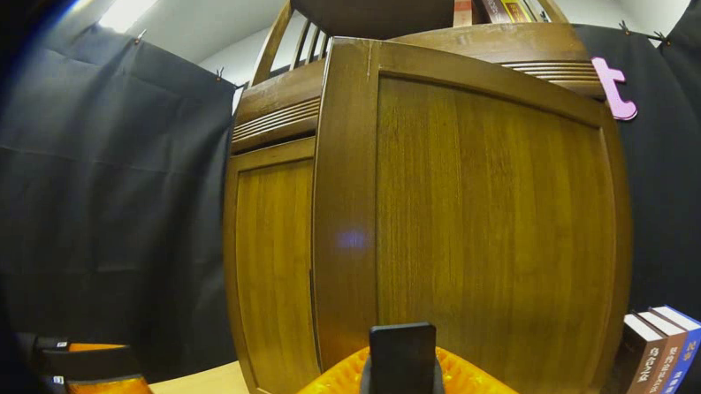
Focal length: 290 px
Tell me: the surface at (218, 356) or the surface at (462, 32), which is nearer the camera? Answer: The surface at (462, 32).
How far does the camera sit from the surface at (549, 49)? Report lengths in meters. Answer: About 0.243 meters.
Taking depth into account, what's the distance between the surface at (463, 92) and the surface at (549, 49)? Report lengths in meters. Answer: About 0.222 meters.
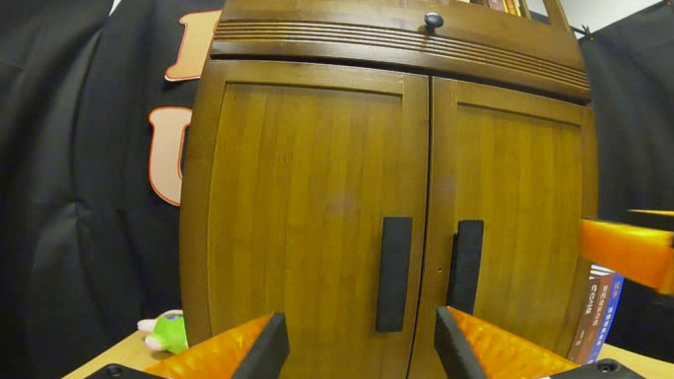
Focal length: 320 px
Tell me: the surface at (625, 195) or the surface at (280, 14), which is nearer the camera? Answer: The surface at (280, 14).
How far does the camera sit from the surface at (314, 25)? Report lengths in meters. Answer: About 0.341 meters.
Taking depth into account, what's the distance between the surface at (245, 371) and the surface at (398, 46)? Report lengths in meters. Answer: About 0.387 meters.
